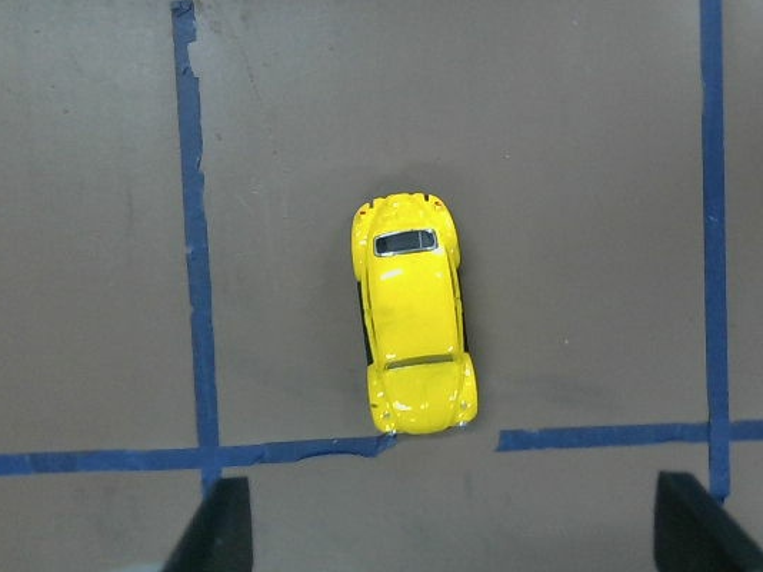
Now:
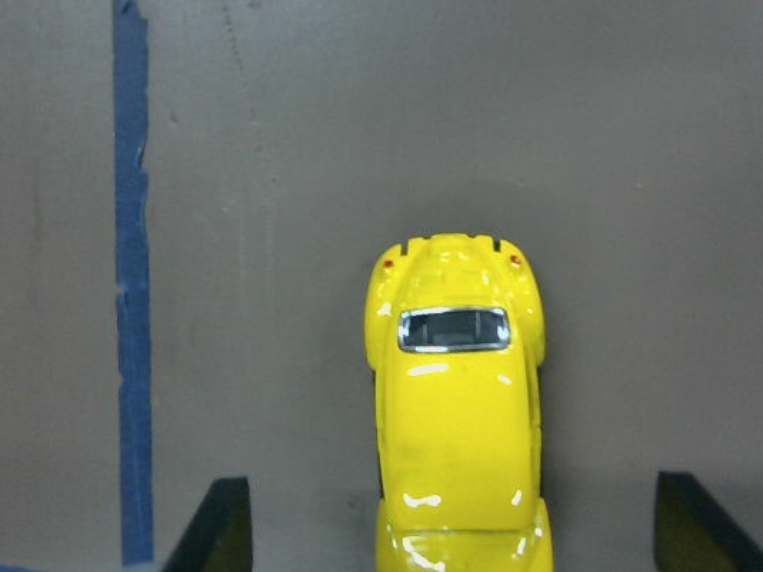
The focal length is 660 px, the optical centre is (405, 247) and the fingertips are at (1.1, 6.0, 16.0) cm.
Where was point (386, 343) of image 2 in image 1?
[366, 258]
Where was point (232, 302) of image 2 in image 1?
[263, 251]
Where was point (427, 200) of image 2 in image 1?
[383, 176]
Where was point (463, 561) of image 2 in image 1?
[422, 383]
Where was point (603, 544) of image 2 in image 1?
[509, 381]
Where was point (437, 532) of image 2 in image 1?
[406, 365]
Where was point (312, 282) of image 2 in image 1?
[314, 233]
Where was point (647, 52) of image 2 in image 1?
[504, 78]
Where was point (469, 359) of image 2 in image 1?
[415, 257]
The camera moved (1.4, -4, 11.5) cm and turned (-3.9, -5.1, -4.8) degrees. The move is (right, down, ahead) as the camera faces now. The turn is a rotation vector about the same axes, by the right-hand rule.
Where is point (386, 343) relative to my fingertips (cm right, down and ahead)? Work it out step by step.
Match in image 1: (366, 258)
Lens distortion: small
Without the rotation = (366, 258) rotated by (3.9, 5.1, 4.8) degrees = (426, 212)
Disparity in y = 212 - 343 = -131 px
Pixels from centre = 212 - 247 = -35 px
Depth = (focal length * move down - pixels from centre * move ahead) / disparity = (660 * (-4) - (-35) * 11.5) / (-131) = (-2640 - (-402.5)) / (-131) = -2237.5 / (-131) = 17.1 cm
Right of the camera = (x - centre x) * depth / focal length = (386 - 405) * 17.1 / 660 = -0.5 cm
Down from the camera = (y - centre y) * depth / focal length = (343 - 247) * 17.1 / 660 = 2.5 cm
Offset = (right, down, depth) - fingertips = (-0.5, 2.5, 17.1) - (1.1, 6.0, 16.0) = (-1.6, -3.5, 1.1) cm
Would the fingertips close on that exact spot? no
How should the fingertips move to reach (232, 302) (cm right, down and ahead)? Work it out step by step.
Match in image 1: (263, 251)
Lens distortion: small
Without the rotation = (263, 251) rotated by (3.9, 5.1, 4.8) degrees = (325, 197)
Disparity in y = 197 - 302 = -105 px
Pixels from centre = 197 - 247 = -50 px
Depth = (focal length * move down - pixels from centre * move ahead) / disparity = (660 * (-4) - (-50) * 11.5) / (-105) = (-2640 - (-575)) / (-105) = -2065 / (-105) = 19.7 cm
Right of the camera = (x - centre x) * depth / focal length = (232 - 405) * 19.7 / 660 = -5.2 cm
Down from the camera = (y - centre y) * depth / focal length = (302 - 247) * 19.7 / 660 = 1.6 cm
Offset = (right, down, depth) - fingertips = (-5.2, 1.6, 19.7) - (1.1, 6.0, 16.0) = (-6.3, -4.4, 3.7) cm
Would the fingertips close on that exact spot? no
